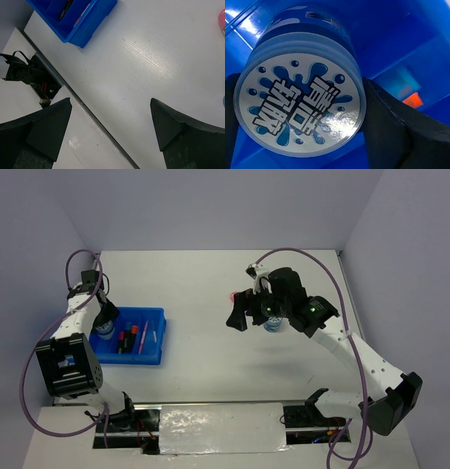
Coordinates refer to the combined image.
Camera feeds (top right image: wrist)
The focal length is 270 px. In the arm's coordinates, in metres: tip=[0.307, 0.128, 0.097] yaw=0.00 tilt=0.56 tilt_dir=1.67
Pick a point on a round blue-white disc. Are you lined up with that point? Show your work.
Round blue-white disc: at (299, 106)
Spot straight below the gripper: (301, 82)
Offset right in the image ~ 0.002 m
Offset up in the image ~ -0.001 m
Image right, in the arm's axes = (cos(yaw), sin(yaw)) = (cos(0.00), sin(0.00)) = (1.000, 0.000)
Image up, in the arm's axes = (-sin(yaw), cos(yaw)) = (0.000, 1.000)
Move = offset right * image right + offset up * image up = 0.002 * (1.000, 0.000) + (-0.001) * (0.000, 1.000) = (0.002, -0.001) m
Goal = tip + move = (0.307, 0.128) + (0.002, -0.001) = (0.309, 0.127) m
Distance to move = sqrt(0.002**2 + (-0.001)**2) = 0.002 m
Lined up (within 0.02 m)? 0.002 < 0.02, so yes
